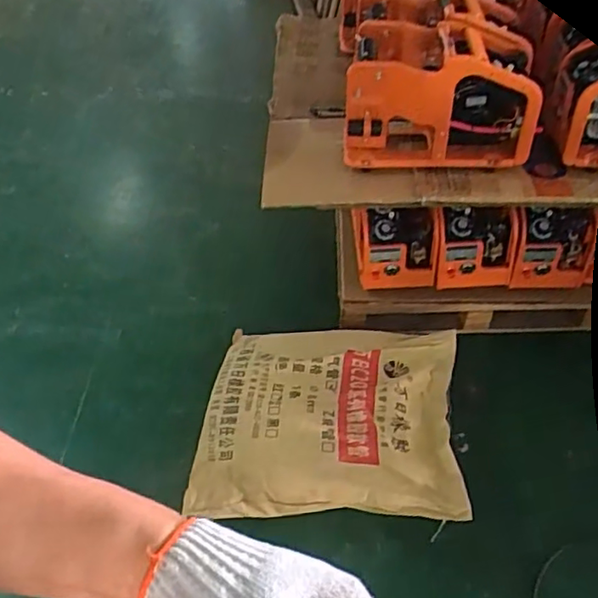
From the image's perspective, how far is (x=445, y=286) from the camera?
1644 mm

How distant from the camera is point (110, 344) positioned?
5.960 ft

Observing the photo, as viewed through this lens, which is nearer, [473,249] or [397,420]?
[397,420]

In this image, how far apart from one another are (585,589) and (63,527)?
1.28 metres

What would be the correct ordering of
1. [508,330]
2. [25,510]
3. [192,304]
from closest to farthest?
[25,510] < [508,330] < [192,304]

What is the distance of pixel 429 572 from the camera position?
136.3 cm

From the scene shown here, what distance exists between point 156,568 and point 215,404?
46.61 inches

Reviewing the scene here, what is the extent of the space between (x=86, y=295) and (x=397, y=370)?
3.442 ft

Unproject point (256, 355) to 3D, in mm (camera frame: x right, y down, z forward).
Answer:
(-108, 142, 1573)

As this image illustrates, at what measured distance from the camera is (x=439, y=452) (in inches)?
52.80

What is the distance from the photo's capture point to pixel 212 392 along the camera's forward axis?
147.6 centimetres

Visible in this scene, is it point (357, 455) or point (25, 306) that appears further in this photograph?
point (25, 306)

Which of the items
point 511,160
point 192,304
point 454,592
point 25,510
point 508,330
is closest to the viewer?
point 25,510

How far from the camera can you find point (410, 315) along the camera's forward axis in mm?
1711

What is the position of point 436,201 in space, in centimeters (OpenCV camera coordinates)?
(32.7, -23.2, 149.0)

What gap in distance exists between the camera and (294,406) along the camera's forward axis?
1446 mm

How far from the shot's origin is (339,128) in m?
1.70

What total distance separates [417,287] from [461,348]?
222mm

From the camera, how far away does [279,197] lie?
59.66 inches

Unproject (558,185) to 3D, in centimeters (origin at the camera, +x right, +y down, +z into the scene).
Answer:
(61.4, -26.9, 148.1)

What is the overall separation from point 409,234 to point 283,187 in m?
0.34

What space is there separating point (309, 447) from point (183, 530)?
1.08 meters
